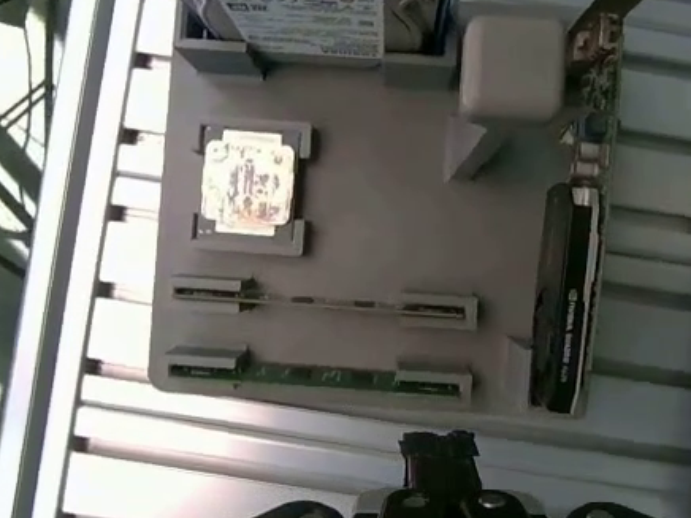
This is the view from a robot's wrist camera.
The dark expansion card at (x=571, y=306) is how far from the camera?
=> Its depth is about 0.236 m.
The spot at pixel (x=555, y=8) is how far from the camera?
=> Its depth is about 0.312 m.
The spot at pixel (x=633, y=57) is how far from the camera?
=> Its depth is about 0.310 m.
The silver processor chip at (x=246, y=181) is how far from the camera?
=> Its depth is about 0.305 m.
